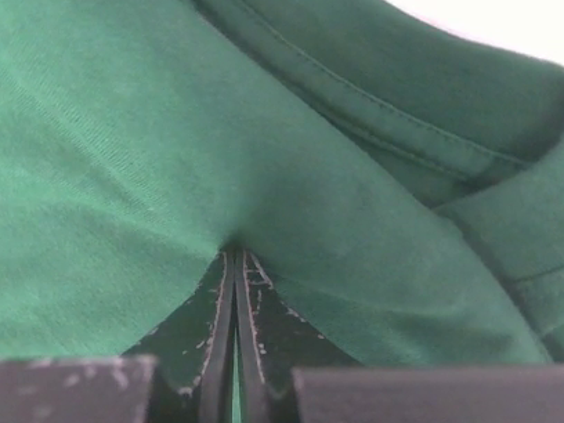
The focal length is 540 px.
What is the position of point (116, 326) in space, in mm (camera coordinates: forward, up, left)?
(157, -34, 49)

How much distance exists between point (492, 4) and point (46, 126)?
0.107 meters

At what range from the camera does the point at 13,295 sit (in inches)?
6.35

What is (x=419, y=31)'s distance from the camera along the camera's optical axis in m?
0.125

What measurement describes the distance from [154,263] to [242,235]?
29 mm

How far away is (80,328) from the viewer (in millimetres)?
160

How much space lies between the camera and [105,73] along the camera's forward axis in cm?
12.1

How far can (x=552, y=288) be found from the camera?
14.1cm

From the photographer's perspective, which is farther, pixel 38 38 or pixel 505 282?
pixel 505 282

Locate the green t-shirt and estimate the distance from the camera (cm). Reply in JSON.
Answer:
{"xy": [72, 140], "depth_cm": 13.2}

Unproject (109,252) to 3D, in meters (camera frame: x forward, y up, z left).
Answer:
(0.148, -0.011, 0.048)

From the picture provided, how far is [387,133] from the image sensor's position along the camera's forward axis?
0.134 metres

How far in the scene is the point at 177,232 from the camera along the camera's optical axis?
139mm

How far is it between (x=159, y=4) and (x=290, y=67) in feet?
0.111

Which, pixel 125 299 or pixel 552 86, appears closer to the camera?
pixel 552 86

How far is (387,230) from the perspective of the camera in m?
0.134
